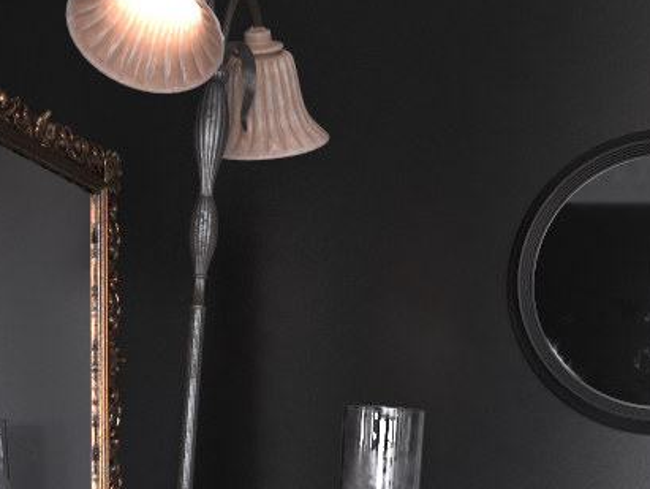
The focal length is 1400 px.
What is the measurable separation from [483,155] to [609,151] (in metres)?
0.40

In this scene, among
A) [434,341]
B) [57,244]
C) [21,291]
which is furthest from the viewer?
[434,341]

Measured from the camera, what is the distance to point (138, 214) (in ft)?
14.6

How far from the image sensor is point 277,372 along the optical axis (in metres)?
4.56

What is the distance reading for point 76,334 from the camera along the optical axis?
387 centimetres

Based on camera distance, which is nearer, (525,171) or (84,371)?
(84,371)

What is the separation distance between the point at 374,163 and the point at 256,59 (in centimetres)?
120

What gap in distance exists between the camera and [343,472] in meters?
4.17

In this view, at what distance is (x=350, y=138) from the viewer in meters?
4.65

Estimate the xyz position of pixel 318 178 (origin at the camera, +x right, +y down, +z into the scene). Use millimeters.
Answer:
(-22, -213, 4651)

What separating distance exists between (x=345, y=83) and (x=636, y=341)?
127cm

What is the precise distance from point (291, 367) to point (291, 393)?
0.08m

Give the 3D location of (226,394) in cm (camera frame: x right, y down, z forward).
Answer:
(-32, 49, 460)

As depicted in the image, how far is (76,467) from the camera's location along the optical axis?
3.79 metres

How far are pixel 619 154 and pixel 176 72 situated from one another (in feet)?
6.14

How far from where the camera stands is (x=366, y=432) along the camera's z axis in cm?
414

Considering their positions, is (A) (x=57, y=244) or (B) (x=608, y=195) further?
(B) (x=608, y=195)

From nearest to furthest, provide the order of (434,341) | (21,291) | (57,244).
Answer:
(21,291)
(57,244)
(434,341)

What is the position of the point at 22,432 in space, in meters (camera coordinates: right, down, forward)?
(-0.77, 0.48, 3.51)

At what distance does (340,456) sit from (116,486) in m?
0.70

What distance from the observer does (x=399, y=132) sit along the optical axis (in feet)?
15.1

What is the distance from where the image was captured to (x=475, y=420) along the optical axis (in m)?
4.37

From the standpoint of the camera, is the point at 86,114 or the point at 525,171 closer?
the point at 86,114
